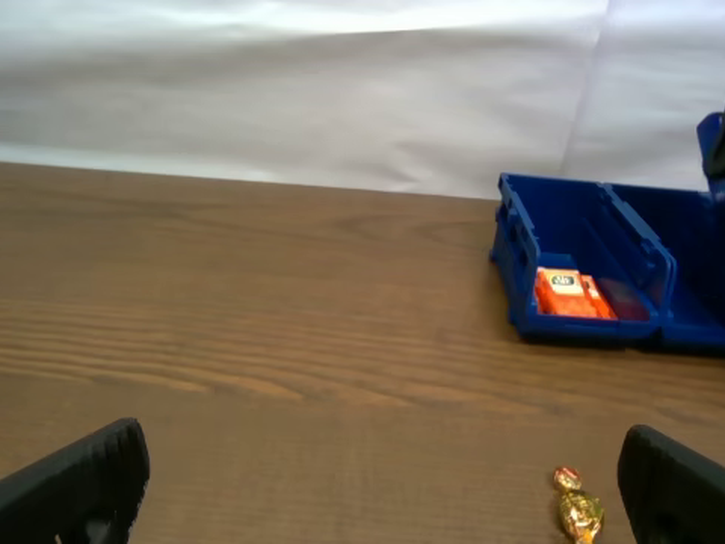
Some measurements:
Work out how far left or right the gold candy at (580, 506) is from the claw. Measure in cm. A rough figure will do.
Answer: right: 10
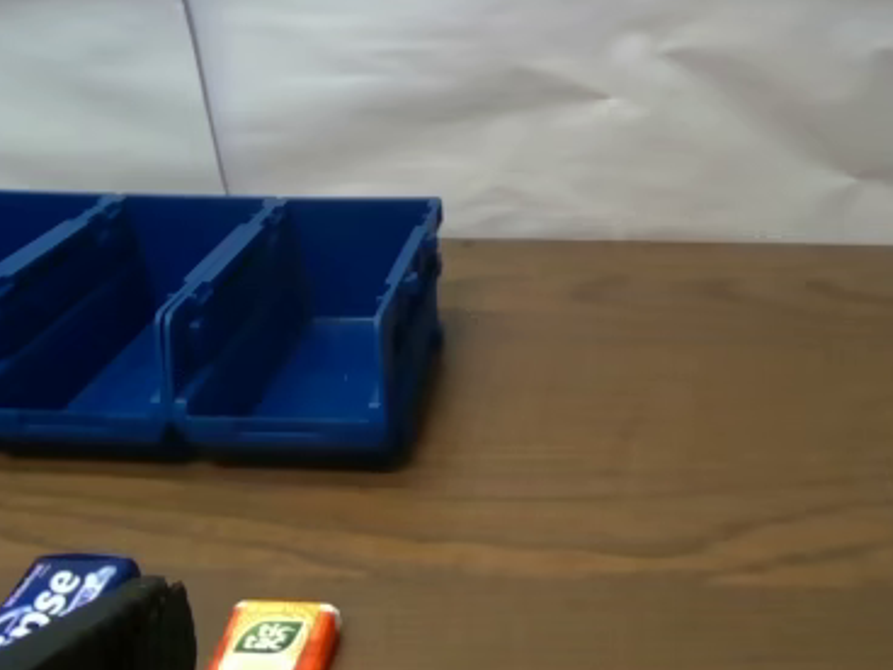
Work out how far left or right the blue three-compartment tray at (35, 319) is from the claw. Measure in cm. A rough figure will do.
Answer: left: 27
